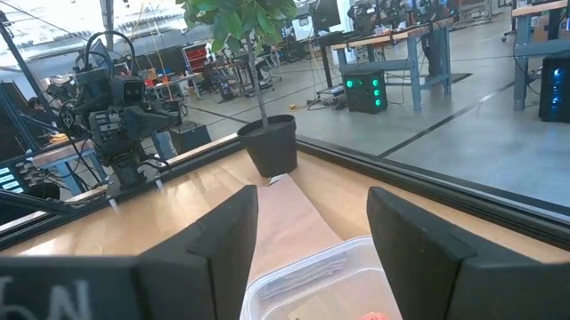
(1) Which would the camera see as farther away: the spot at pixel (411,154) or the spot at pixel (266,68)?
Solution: The spot at pixel (266,68)
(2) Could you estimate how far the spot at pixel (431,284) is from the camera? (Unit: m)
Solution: 0.07 m
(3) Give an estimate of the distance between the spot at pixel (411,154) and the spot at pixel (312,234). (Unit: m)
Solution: 2.25 m
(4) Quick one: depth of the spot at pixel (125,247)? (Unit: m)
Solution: 0.48 m
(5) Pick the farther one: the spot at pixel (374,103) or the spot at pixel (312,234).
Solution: The spot at pixel (374,103)
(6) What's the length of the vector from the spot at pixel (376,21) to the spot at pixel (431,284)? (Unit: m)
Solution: 3.54 m
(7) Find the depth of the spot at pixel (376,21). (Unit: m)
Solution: 3.12 m
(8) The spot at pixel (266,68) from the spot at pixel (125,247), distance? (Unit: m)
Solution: 4.55 m
